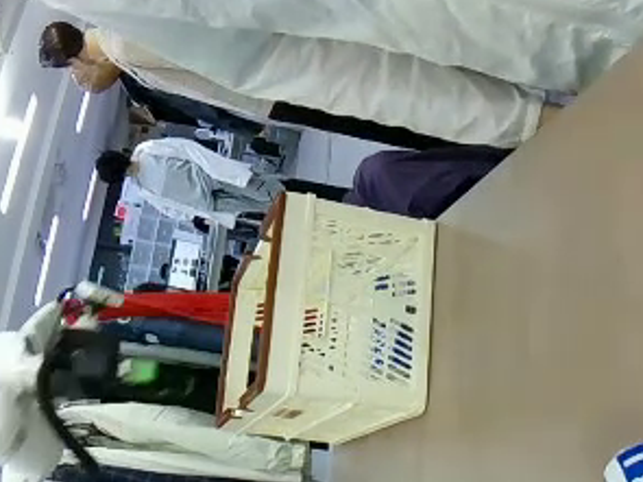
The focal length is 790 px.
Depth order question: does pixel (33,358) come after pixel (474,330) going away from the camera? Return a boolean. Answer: True
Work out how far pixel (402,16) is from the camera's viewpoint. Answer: 66.7 cm
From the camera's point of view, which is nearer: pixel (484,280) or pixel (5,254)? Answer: Pixel (484,280)
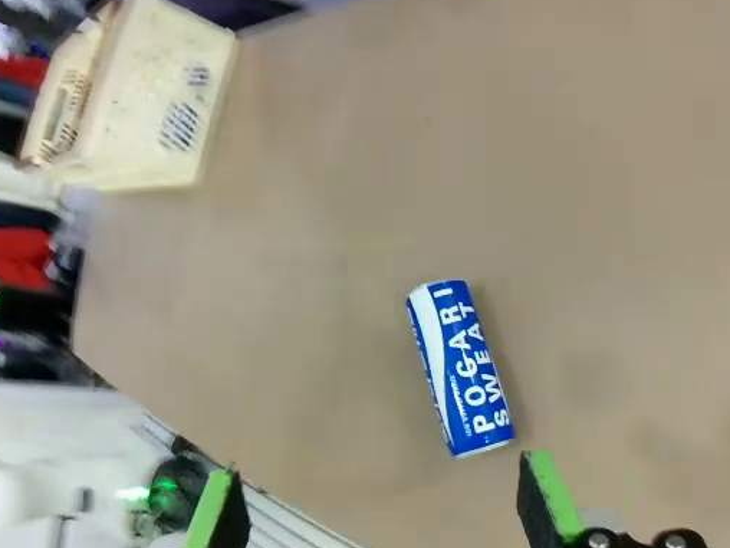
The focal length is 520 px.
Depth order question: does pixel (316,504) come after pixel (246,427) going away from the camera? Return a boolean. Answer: False
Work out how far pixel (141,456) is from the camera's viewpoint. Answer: 91.2 cm
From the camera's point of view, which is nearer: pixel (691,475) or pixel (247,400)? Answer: Pixel (691,475)
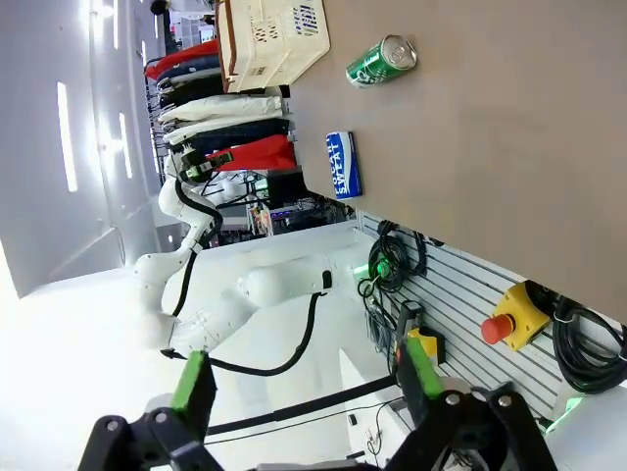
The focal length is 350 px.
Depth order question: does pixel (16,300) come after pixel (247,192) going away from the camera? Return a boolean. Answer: False
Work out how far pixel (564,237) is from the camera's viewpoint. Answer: 26.1 cm
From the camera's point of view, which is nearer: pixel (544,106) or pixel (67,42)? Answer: Pixel (544,106)
